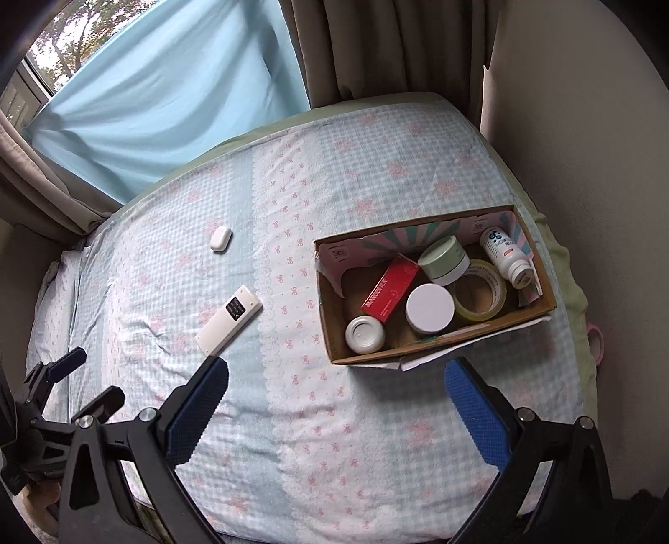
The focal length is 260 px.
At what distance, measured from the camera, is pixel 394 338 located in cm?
38.0

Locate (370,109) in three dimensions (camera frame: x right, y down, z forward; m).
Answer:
(0.095, -0.469, 0.562)

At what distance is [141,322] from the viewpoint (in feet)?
1.68

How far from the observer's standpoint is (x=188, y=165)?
0.68 metres

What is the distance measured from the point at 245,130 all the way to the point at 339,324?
0.92 meters

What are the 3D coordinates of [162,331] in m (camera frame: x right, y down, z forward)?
(-0.396, 0.103, 0.489)

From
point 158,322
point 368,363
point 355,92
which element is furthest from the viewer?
point 355,92

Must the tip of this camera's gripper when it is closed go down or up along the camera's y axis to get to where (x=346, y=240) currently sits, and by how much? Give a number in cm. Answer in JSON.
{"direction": "up", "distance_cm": 10.0}

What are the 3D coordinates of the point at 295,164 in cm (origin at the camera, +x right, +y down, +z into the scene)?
(-9.3, -28.7, 55.5)

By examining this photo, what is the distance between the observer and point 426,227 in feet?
1.13

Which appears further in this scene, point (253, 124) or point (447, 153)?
point (253, 124)

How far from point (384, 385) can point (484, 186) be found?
0.43m

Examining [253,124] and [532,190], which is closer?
[532,190]

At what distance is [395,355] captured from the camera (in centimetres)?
30.3

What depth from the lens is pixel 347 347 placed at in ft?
1.19

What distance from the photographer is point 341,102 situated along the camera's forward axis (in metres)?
0.63

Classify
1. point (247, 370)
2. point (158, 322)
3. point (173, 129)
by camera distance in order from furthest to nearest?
point (173, 129) → point (158, 322) → point (247, 370)

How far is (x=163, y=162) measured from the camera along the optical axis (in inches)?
33.43

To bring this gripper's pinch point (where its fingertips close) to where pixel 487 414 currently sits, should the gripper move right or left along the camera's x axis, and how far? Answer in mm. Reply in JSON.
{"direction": "right", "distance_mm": 51}

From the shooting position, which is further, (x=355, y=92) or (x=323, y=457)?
(x=355, y=92)

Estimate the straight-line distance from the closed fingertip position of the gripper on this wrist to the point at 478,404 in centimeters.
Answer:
7.4

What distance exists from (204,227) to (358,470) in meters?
0.60

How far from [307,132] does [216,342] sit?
547mm

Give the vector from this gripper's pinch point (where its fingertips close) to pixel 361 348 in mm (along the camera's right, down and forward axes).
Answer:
(35, 48, 213)

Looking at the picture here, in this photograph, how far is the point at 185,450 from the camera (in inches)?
2.51

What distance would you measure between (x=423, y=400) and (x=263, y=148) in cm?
67.9

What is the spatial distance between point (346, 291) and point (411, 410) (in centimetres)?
21.4
